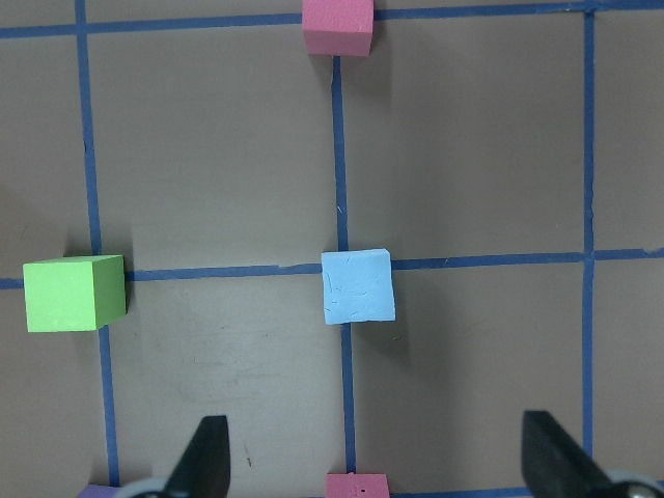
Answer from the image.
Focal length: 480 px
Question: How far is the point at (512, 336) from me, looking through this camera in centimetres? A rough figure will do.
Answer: The depth is 48 cm.

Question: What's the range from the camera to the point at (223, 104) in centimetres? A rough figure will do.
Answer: The point at (223, 104) sits about 46 cm away.

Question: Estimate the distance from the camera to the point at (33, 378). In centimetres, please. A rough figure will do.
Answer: That's 48 cm.

